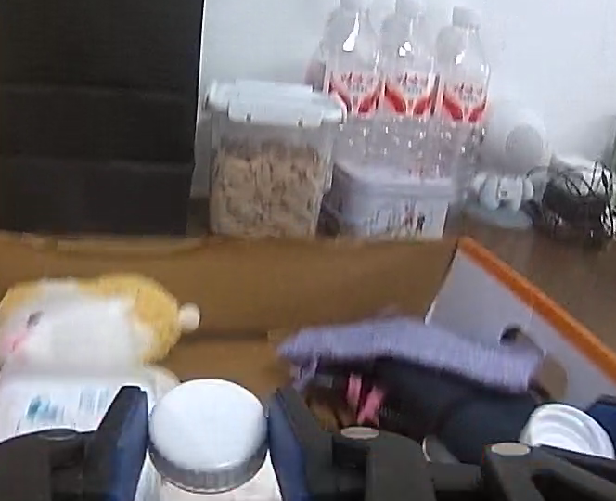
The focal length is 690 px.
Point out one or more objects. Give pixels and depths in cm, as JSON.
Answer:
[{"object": "box", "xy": [217, 262], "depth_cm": 41.9}, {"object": "white-capped bottle", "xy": [208, 435], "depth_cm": 12.4}]

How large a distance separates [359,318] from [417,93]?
1.024 feet

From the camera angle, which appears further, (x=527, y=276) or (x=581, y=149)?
(x=581, y=149)

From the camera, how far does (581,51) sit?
2.563ft

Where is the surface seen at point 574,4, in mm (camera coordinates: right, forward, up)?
(328, 755, 289)

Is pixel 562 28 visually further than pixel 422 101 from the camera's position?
Yes

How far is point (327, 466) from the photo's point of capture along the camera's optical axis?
0.10 metres

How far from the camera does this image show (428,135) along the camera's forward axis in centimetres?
70.3

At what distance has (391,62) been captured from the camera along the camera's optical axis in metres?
0.69

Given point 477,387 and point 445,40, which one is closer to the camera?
point 477,387

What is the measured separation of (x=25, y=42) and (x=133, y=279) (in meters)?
0.27

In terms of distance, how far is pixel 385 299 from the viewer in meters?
0.47

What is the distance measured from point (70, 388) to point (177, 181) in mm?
361

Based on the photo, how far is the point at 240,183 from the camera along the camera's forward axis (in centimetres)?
59.1

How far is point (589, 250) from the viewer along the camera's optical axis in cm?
71.7

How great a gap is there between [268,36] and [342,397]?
429 millimetres

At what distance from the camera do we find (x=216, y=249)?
41.6 centimetres

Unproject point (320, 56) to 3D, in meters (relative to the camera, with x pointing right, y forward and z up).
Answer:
(0.015, 0.680, 0.195)
